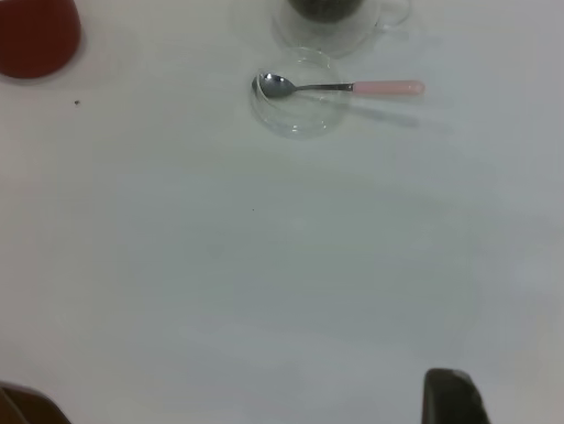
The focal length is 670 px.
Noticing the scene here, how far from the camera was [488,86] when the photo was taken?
600 millimetres

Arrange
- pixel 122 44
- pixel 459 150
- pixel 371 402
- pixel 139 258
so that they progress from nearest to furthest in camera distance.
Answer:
pixel 371 402, pixel 139 258, pixel 459 150, pixel 122 44

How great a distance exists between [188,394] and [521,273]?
26.4cm

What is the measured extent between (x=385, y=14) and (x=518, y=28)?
0.410 ft

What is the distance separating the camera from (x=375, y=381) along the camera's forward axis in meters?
0.466

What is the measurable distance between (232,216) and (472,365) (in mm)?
213

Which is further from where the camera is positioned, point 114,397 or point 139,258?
point 139,258

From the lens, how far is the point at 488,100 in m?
0.592

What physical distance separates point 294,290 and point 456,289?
123 millimetres

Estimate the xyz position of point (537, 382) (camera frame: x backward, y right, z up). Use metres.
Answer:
(-0.466, 0.179, -0.120)

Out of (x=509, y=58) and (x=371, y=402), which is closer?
(x=371, y=402)

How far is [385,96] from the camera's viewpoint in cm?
59.5

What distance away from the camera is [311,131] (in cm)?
57.4

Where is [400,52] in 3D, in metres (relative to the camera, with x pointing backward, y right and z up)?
(-0.620, 0.109, 0.147)

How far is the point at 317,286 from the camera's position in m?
0.502

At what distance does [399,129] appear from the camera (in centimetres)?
57.6

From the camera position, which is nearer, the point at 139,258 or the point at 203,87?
the point at 139,258

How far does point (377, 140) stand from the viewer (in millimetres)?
570

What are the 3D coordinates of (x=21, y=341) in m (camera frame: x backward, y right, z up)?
(-0.481, -0.185, -0.092)

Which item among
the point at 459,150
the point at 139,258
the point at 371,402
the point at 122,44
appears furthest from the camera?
the point at 122,44

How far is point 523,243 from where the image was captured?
52.1cm

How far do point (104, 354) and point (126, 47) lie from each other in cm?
28.8

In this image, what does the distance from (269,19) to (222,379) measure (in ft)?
1.135
